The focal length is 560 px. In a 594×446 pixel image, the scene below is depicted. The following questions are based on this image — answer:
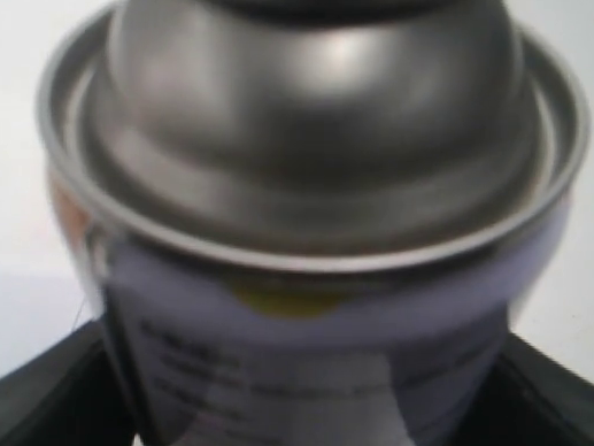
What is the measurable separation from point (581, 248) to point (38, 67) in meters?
0.252

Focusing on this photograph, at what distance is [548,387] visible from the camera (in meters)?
0.086

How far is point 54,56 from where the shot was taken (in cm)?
27.6

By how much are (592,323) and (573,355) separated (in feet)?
0.048

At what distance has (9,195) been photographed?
223 mm

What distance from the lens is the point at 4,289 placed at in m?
0.197

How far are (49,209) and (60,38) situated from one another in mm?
112

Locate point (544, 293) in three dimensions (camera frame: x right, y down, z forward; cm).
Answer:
(8.7, 2.5, 20.3)

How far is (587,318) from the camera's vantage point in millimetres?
197

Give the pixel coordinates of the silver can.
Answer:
(310, 176)

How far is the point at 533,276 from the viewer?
20.5 centimetres

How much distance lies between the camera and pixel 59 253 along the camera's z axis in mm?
207

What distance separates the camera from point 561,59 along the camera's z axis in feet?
0.924

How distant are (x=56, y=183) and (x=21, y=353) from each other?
7.4 centimetres

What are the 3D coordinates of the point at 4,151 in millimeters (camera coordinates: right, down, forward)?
(-124, -30, 238)
